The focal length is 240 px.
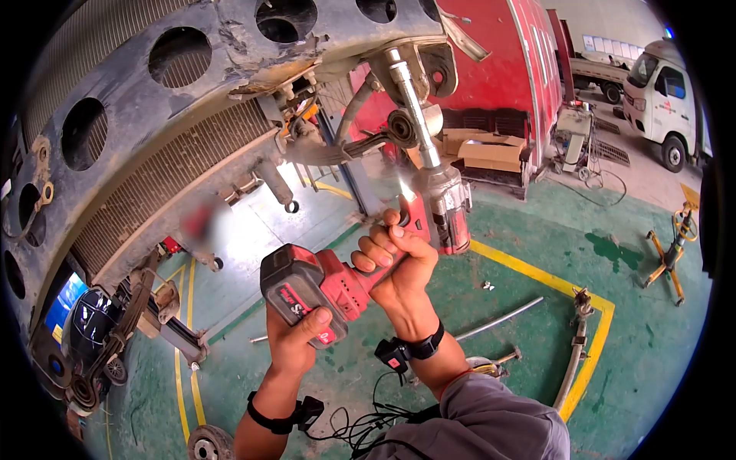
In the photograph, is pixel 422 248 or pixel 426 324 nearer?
pixel 422 248

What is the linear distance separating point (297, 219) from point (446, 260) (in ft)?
7.964

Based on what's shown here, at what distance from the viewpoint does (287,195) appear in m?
0.586

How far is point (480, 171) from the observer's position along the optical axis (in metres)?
2.351

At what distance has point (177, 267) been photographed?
3.764 meters

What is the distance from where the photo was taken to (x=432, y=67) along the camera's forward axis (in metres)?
0.274

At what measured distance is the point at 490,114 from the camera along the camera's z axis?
2.308m

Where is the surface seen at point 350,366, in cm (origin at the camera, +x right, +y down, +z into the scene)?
(-6.9, 106.1, 145.1)

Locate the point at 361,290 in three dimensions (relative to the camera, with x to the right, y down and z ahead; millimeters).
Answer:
(2, 82, 262)

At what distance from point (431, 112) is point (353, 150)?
19.1 cm

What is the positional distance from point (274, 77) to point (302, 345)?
0.834 ft

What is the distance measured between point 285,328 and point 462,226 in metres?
0.246

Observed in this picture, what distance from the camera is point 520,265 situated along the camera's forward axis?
5.244 ft

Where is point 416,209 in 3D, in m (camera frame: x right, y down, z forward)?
(0.066, -0.011, 0.270)

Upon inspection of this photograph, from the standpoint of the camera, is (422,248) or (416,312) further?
(416,312)

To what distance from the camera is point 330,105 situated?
1114mm

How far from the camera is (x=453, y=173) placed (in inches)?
10.35

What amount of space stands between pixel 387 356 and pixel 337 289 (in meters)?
0.145

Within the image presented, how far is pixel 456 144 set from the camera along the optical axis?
270.6 centimetres

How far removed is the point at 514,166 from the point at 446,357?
7.650ft
